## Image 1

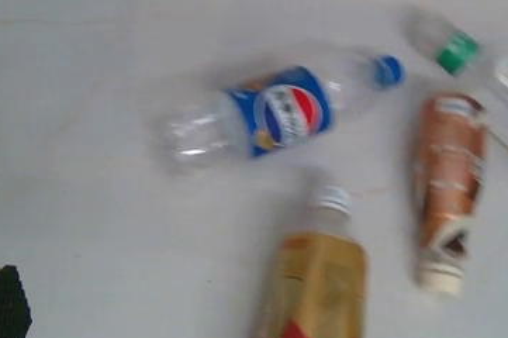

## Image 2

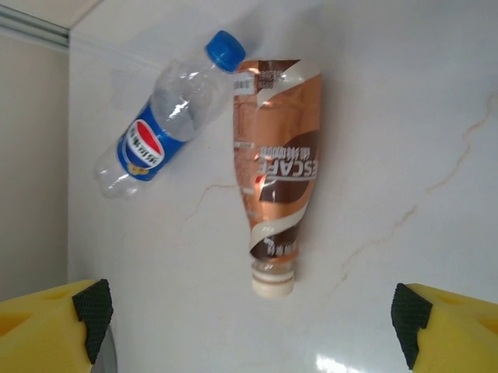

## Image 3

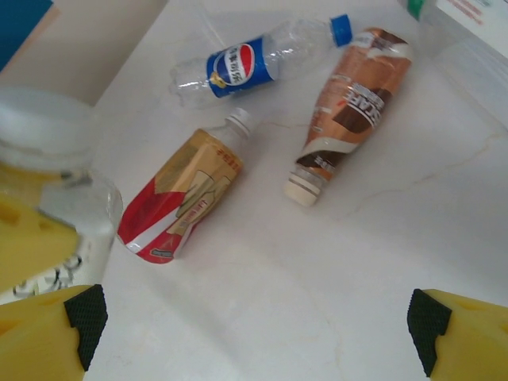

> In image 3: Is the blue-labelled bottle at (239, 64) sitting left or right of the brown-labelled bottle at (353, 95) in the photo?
left
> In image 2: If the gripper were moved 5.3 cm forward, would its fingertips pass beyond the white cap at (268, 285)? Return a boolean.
False
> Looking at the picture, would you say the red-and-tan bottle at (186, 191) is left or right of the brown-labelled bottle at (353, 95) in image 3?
left
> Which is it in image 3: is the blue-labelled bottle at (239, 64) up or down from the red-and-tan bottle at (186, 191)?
up
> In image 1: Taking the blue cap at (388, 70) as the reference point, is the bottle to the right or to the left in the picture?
left
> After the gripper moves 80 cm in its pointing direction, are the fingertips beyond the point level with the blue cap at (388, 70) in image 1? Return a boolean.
True
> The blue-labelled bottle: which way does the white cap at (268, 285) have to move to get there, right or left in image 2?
left
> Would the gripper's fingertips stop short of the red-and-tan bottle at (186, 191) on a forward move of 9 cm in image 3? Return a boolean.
True
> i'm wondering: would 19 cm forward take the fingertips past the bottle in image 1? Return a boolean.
False
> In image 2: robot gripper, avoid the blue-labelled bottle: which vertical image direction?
down
